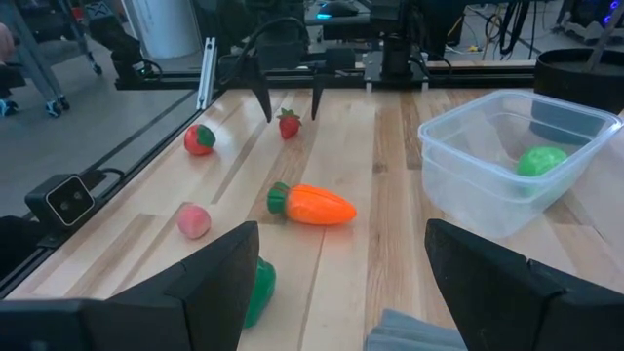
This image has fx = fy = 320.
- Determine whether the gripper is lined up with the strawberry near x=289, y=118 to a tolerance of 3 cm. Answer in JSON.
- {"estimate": false}
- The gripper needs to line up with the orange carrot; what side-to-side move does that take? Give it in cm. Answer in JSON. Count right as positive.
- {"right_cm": -1.0}
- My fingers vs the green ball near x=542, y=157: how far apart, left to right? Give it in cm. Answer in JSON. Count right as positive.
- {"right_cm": 22.5}
